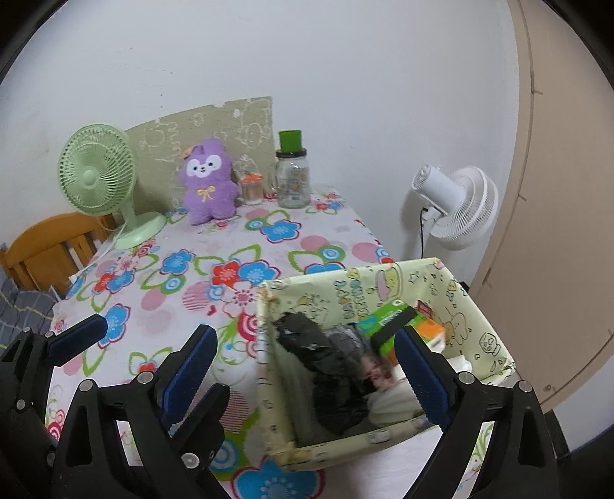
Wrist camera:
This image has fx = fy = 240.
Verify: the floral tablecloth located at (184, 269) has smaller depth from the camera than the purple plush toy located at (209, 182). Yes.
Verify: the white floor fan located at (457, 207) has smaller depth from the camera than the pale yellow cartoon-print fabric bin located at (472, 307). No.
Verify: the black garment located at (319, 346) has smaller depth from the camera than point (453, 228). Yes.
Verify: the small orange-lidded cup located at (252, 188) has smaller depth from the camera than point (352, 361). No.
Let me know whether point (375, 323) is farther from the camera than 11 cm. Yes.
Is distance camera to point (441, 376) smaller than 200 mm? Yes.
